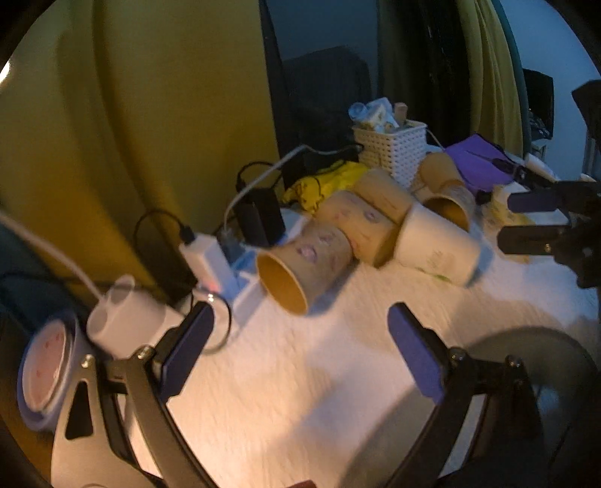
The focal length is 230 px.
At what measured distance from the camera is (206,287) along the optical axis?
22.3 centimetres

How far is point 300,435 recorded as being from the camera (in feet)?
0.388

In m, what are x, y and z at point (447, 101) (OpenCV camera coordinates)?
(0.607, -0.581, 0.654)

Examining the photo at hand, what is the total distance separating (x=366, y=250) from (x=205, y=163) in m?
0.196

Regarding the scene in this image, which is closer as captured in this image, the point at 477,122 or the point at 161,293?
the point at 161,293

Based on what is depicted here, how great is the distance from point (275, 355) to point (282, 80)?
372mm

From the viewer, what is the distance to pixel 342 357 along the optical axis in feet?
0.547

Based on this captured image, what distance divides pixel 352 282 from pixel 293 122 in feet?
0.869

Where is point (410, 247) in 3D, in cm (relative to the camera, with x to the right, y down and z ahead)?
(10.4, 0.3, 19.7)

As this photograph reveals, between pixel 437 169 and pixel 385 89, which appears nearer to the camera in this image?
pixel 437 169

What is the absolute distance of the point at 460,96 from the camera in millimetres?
606

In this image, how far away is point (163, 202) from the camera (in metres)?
0.215

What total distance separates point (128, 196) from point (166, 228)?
58mm

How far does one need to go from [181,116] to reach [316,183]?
188mm

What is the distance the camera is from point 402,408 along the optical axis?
0.384 ft

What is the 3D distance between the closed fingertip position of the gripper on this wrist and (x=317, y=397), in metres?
0.081

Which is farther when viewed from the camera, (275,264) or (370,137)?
(370,137)

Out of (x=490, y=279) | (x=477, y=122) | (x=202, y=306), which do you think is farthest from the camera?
(x=477, y=122)

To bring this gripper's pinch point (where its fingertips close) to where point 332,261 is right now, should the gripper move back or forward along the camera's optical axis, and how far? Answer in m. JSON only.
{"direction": "forward", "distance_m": 0.079}

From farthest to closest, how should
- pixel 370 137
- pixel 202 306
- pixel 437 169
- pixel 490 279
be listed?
pixel 370 137 > pixel 437 169 > pixel 490 279 > pixel 202 306

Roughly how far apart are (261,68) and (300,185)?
168 mm

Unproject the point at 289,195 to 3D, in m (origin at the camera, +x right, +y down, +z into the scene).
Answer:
(-0.013, -0.070, 0.324)

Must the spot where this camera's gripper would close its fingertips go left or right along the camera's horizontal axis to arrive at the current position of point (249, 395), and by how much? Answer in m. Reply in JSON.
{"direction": "left", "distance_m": 0.038}

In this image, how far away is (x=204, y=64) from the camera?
0.171 metres

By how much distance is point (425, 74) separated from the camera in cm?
63.3

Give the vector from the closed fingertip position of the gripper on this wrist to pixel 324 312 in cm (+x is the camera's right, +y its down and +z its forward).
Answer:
(2.5, 3.0, 7.8)

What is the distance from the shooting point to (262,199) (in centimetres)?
24.4
